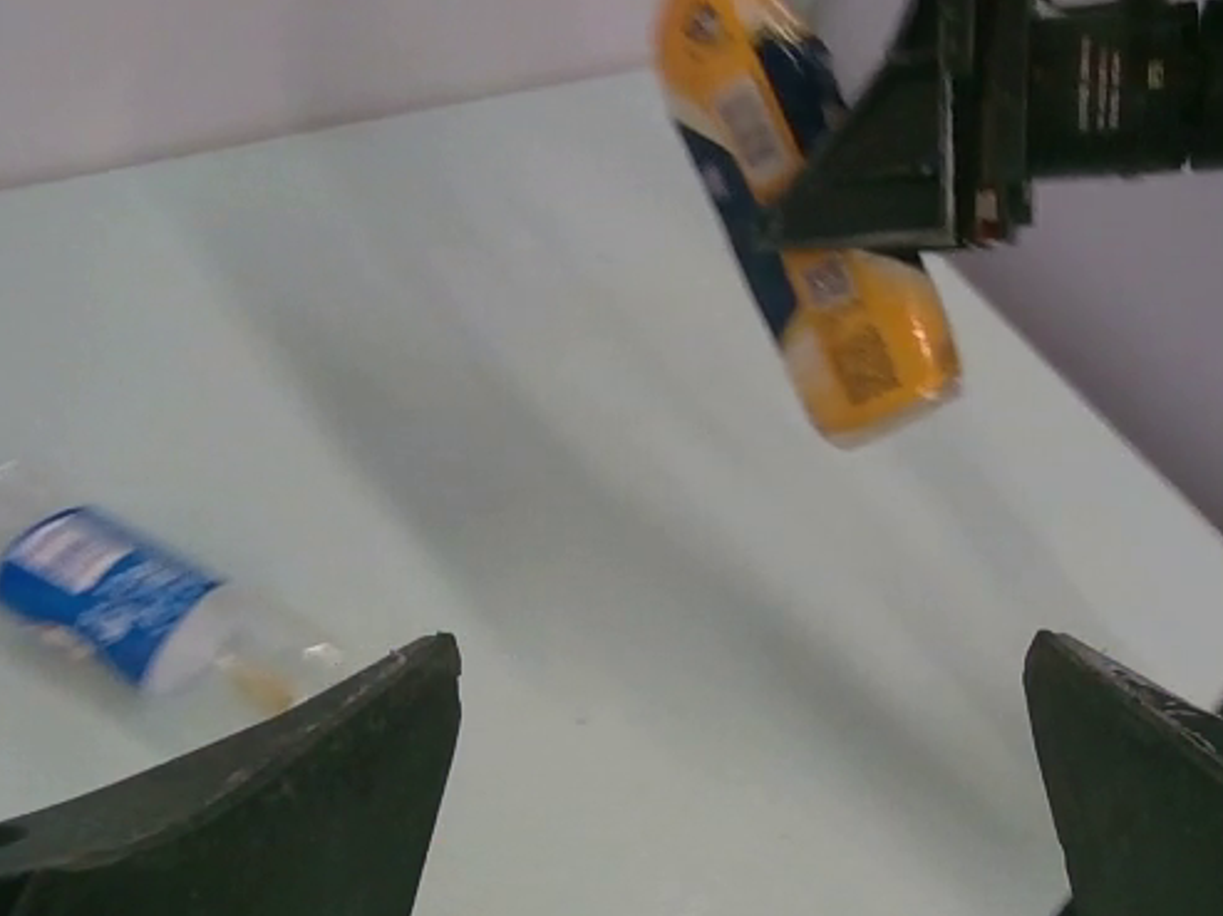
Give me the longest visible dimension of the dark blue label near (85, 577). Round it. Around 0.08 m
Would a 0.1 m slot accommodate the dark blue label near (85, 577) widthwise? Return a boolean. True
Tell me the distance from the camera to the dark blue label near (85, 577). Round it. Around 0.41 m
